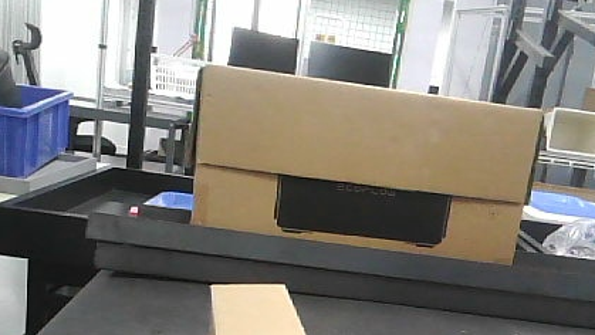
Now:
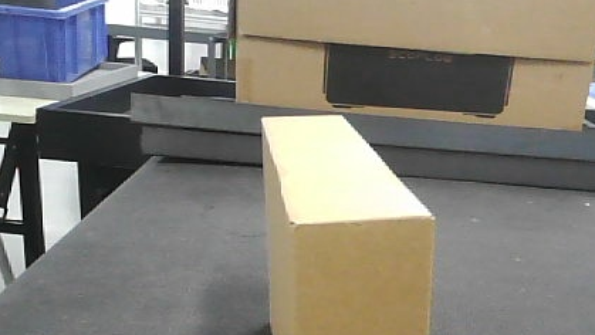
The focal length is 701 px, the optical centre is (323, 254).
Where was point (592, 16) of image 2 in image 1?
[522, 164]
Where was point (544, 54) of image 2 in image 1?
[478, 194]
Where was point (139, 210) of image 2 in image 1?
[88, 334]
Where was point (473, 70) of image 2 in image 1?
[414, 204]
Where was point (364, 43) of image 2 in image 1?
[314, 175]
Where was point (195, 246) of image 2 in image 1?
out of view
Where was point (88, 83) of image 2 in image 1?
[46, 177]
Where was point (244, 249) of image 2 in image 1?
out of view
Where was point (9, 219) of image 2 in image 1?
out of view
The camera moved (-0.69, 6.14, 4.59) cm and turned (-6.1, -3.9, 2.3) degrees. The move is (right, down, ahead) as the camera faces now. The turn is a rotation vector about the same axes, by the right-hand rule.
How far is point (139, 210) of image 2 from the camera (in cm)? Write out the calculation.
Match in image 1: (88, 334)
Lens distortion: small
Corrected for the turn = (88, 334) rotated by (6.1, 3.9, -2.3) degrees = (143, 266)
Parallax in y = 266 − 210 = 56 px
Pixels from centre = 266 − 254 = 12 px
Depth = (focal length × move down − pixels from centre × move ahead) / parallax = (701 × 6.14 − 12 × 4.59) / 56 = (4304.14 − 55.08) / 56 = 4249.06 / 56 = 75.9 cm
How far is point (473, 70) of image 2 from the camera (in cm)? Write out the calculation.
Match in image 1: (414, 204)
Lens distortion: small
Corrected for the turn = (414, 204) rotated by (6.1, 3.9, -2.3) degrees = (461, 122)
Parallax in y = 122 − 70 = 52 px
Pixels from centre = 122 − 254 = -132 px
Depth = (focal length × move down − pixels from centre × move ahead) / parallax = (701 × 6.14 − (-132) × 4.59) / 52 = (4304.14 − (-605.88)) / 52 = 4910.02 / 52 = 94.4 cm
